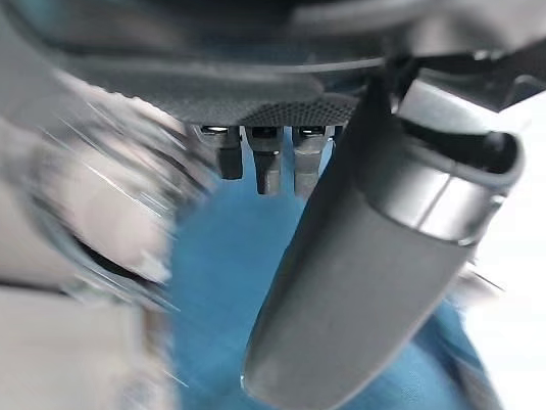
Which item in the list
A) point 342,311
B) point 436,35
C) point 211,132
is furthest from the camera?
point 211,132

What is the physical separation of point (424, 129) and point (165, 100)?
0.050 meters

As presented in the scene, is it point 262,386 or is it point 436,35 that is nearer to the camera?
point 436,35

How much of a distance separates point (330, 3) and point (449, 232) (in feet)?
0.134

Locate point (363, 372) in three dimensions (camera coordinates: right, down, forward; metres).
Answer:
(0.023, 0.043, 0.076)

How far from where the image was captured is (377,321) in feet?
0.219

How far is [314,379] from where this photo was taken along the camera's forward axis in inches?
3.22

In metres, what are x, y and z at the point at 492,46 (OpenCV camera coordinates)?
(0.033, -0.023, 0.046)

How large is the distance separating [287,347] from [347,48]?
2.65 inches

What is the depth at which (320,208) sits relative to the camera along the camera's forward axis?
0.066 m

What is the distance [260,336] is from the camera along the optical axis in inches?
3.26

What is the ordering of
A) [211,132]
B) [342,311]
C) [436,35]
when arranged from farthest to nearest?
1. [211,132]
2. [342,311]
3. [436,35]

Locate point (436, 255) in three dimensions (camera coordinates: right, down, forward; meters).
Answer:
(0.030, 0.009, 0.056)

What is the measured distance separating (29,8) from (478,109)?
66 millimetres

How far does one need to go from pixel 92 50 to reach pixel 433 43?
0.049 metres

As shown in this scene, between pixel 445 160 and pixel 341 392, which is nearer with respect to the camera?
pixel 445 160

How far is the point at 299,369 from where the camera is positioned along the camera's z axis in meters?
0.080

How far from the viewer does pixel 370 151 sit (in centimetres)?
5.7

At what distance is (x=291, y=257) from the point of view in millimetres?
75

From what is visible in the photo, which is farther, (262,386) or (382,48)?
(262,386)

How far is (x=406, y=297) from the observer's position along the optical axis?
62 mm

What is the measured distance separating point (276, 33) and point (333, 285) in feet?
0.156

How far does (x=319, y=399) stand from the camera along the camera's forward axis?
0.085m
